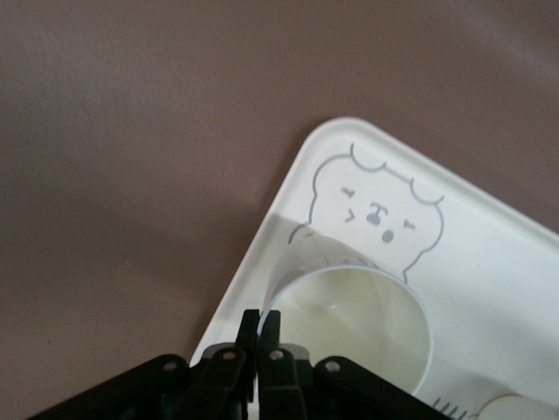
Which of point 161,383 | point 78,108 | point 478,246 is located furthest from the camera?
point 478,246

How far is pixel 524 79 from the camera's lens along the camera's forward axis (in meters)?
0.242

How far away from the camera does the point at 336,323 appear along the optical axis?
0.224 metres

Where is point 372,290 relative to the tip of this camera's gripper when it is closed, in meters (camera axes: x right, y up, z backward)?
(0.070, 0.012, -0.058)

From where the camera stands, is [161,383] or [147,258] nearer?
[161,383]

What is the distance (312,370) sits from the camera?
119mm

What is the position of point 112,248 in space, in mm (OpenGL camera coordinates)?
(-112, -23, -223)

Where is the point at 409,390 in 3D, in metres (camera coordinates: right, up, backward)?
(0.057, -0.080, -0.152)

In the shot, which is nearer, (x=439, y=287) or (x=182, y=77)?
(x=182, y=77)

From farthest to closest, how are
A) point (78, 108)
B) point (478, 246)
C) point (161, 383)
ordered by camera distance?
point (478, 246) > point (78, 108) > point (161, 383)

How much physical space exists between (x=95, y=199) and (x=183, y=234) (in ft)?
0.199

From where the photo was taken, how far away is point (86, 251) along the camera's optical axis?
8.71 inches

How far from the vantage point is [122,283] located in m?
0.226

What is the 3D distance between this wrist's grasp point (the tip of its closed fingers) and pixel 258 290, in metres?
0.069

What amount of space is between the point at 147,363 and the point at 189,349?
13.1 cm

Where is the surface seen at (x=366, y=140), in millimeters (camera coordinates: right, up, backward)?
(57, 49, -228)

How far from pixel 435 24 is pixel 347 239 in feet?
0.525

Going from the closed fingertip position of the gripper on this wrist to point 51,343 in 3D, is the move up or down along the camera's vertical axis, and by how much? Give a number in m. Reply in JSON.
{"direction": "down", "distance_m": 0.024}

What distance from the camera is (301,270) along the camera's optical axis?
0.158 metres

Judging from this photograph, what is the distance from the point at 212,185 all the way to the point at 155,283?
7.6 centimetres

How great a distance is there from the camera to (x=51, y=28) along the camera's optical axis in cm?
20.6

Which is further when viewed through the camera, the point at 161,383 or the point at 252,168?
the point at 252,168

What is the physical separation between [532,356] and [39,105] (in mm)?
394

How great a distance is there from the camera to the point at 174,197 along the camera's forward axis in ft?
0.735

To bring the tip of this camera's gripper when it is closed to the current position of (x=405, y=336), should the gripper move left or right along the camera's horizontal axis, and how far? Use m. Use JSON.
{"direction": "right", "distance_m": 0.074}

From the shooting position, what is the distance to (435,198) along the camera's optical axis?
9.45 inches

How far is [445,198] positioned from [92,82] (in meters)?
0.249
